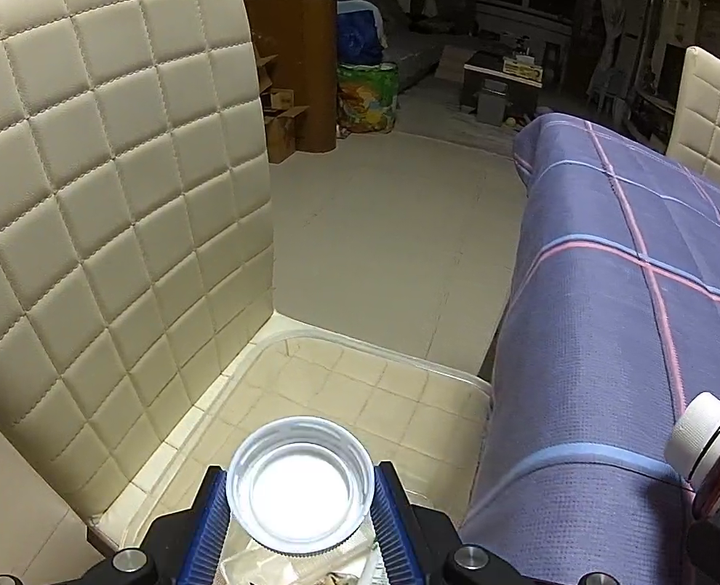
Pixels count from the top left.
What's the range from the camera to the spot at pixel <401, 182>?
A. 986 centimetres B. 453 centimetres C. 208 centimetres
C
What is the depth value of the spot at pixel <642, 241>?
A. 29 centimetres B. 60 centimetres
A
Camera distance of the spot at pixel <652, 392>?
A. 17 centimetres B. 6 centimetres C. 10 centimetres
A
